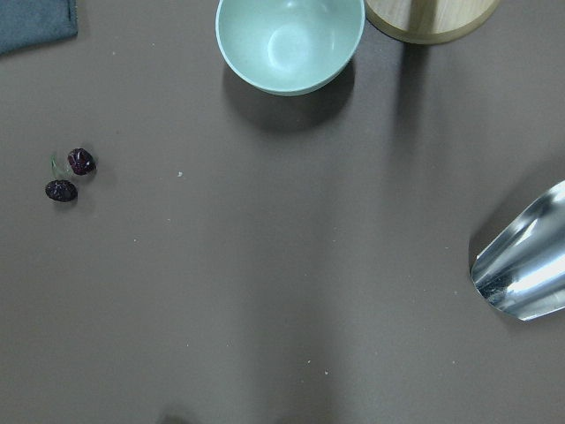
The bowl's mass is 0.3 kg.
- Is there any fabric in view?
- Yes, a piece of fabric is in the top left corner.
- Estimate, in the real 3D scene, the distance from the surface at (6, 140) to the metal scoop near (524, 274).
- 21.7 inches
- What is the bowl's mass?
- The bowl's mass is 0.3 kg.
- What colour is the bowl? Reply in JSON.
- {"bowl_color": "pale mint green"}
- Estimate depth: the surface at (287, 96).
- 16.4 inches
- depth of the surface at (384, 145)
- 15.7 inches
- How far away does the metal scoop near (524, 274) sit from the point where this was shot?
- 14.1 inches
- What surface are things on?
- They are on a plain, dark grey flat surface.
